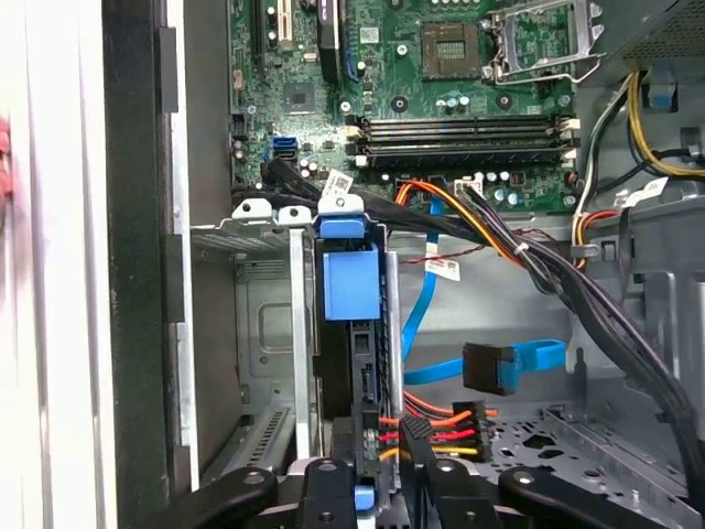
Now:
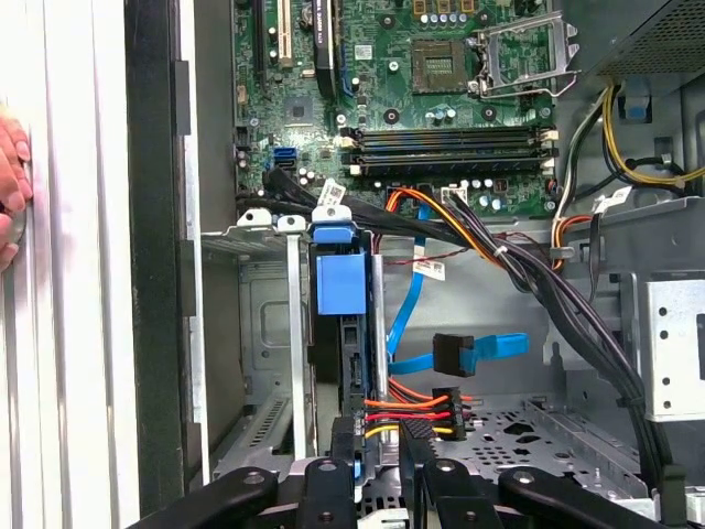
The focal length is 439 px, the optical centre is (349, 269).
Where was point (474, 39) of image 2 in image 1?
[488, 21]
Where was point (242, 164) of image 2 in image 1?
[239, 155]
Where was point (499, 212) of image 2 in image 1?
[515, 207]
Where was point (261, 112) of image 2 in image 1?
[259, 100]
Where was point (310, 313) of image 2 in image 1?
[315, 318]
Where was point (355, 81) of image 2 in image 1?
[360, 65]
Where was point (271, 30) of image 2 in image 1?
[270, 10]
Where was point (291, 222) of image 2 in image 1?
[294, 213]
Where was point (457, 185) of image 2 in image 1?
[471, 178]
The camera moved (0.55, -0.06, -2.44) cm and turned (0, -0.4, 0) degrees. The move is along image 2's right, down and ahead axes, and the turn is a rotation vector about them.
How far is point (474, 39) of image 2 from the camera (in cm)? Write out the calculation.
Same point in image 1: (488, 21)
Lens distortion: small
With the camera's turn undone = (488, 21) rotated by (0, 0.4, 0) degrees = (491, 20)
Disparity in y = 20 - 39 = -19 px
Pixels from centre = 20 - 269 = -249 px
Depth = (focal length * move down - pixels from centre * move ahead) / disparity = (439 * (-0.06) - (-249) * (-2.44)) / (-19) = (-26.34 - 607.56) / (-19) = -633.9 / (-19) = 33.4 cm
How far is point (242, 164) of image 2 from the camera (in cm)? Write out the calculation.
Same point in image 1: (239, 155)
Lens distortion: small
With the camera's turn undone = (239, 155) rotated by (0, 0.4, 0) degrees = (242, 155)
Disparity in y = 155 - 164 = -9 px, too small to triangulate
Depth by eye ~ 32.4 cm
